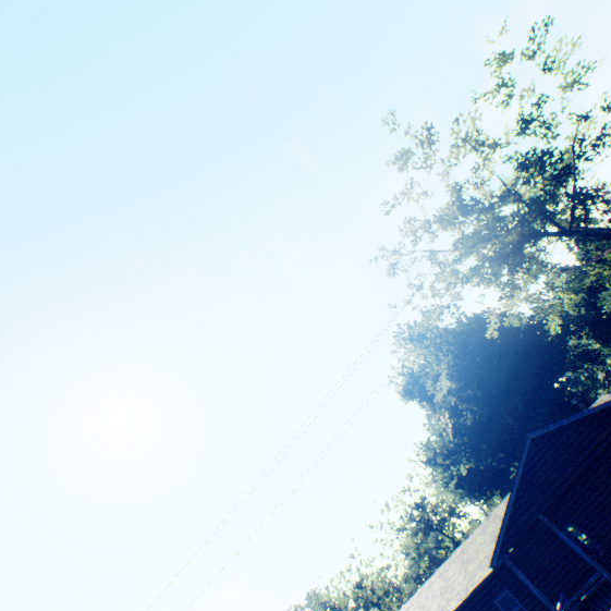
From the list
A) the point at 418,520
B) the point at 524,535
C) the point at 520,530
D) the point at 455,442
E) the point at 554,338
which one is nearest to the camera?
the point at 520,530

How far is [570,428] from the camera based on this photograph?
16.2m

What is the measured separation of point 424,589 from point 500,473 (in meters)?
20.0

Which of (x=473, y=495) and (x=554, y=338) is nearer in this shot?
(x=473, y=495)

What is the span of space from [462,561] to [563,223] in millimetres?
23425

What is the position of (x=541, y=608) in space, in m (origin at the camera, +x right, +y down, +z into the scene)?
(12.16, 15.57, 17.62)

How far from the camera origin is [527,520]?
1565 centimetres

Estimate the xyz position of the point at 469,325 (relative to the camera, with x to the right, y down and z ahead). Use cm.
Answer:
(2146, 270, 4598)

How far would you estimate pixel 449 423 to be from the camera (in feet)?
121

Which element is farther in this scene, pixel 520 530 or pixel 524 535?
pixel 524 535

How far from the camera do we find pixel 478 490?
39.7 meters

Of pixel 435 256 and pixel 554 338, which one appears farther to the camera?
pixel 554 338

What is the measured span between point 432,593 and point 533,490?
12.2 meters

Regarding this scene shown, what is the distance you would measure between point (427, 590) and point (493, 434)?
17.4 m

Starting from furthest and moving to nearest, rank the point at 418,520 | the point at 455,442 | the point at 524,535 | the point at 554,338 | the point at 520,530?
the point at 418,520 → the point at 554,338 → the point at 455,442 → the point at 524,535 → the point at 520,530

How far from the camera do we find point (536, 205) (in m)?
17.5

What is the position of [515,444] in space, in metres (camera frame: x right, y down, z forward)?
(22.38, 14.90, 37.14)

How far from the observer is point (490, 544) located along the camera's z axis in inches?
815

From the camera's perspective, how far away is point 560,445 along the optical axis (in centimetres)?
1616

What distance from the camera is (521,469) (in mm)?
16137

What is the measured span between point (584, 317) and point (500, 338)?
23.4 meters

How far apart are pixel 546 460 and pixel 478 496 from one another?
2805cm

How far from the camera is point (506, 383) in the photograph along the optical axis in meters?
41.1
